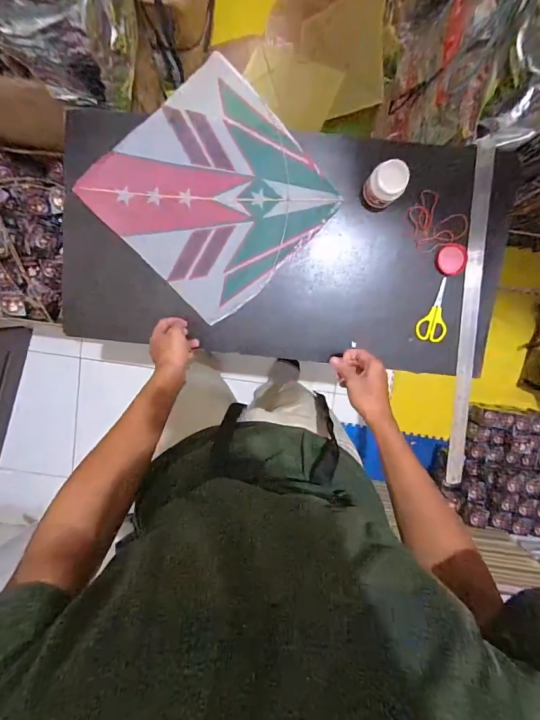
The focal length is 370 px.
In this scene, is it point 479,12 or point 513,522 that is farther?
point 513,522

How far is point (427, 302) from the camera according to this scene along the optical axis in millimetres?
686

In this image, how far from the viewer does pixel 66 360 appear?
1.63 meters

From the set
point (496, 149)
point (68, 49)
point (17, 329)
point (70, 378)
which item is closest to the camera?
point (68, 49)

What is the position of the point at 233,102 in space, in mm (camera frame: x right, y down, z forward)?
(-62, -436, 632)

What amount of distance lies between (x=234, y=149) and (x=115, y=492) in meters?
0.57

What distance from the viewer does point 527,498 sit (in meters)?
1.21

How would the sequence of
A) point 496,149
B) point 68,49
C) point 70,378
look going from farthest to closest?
point 70,378
point 496,149
point 68,49

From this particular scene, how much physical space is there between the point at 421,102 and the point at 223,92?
1.553 feet

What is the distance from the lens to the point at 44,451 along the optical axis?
165.8 cm

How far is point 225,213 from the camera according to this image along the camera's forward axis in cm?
67.3

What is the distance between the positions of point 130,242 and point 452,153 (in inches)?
24.80

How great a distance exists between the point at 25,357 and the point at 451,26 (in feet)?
5.41

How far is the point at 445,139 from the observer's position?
28.87 inches

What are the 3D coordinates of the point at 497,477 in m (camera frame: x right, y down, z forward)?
(0.766, 0.396, 1.260)

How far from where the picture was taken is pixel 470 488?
1.29 meters

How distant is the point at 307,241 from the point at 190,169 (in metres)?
0.24

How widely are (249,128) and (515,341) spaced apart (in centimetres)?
128.1

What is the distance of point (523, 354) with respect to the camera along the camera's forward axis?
1.39 meters

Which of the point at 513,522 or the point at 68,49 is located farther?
the point at 513,522

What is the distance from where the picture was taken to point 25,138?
1.15 m

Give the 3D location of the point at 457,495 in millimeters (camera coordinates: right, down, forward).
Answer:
(653, 472, 1303)

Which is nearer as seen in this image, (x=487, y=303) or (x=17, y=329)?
(x=487, y=303)
